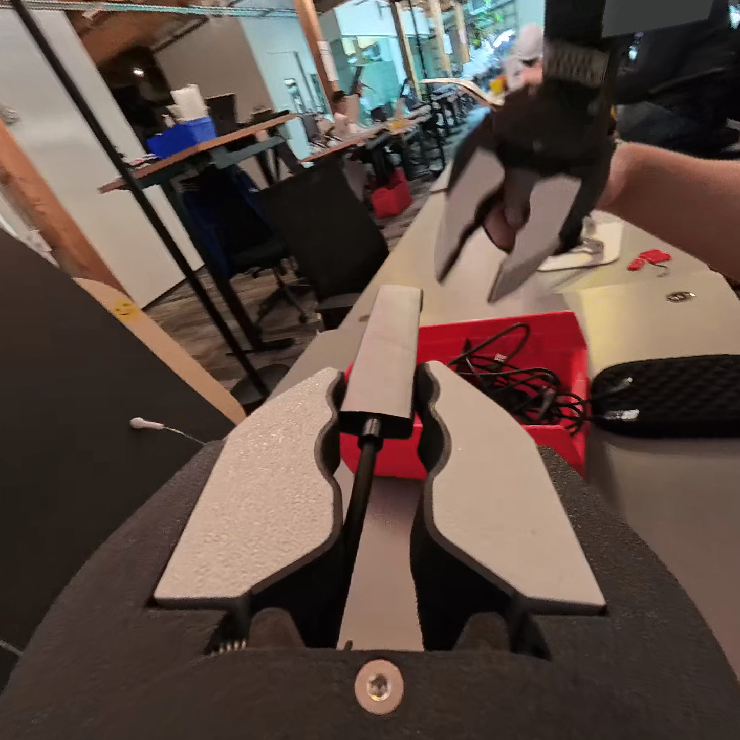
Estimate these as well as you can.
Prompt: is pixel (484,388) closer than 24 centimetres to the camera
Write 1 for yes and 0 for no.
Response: 0

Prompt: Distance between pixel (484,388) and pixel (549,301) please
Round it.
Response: approx. 33 centimetres

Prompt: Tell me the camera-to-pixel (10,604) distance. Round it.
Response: approx. 28 centimetres

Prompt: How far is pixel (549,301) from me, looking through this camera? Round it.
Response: approx. 75 centimetres

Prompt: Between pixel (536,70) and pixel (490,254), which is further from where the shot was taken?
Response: pixel (536,70)

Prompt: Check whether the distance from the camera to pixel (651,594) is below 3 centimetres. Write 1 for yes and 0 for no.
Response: 0

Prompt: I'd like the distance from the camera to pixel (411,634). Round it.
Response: approx. 35 centimetres

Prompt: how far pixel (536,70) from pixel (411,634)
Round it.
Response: approx. 378 centimetres

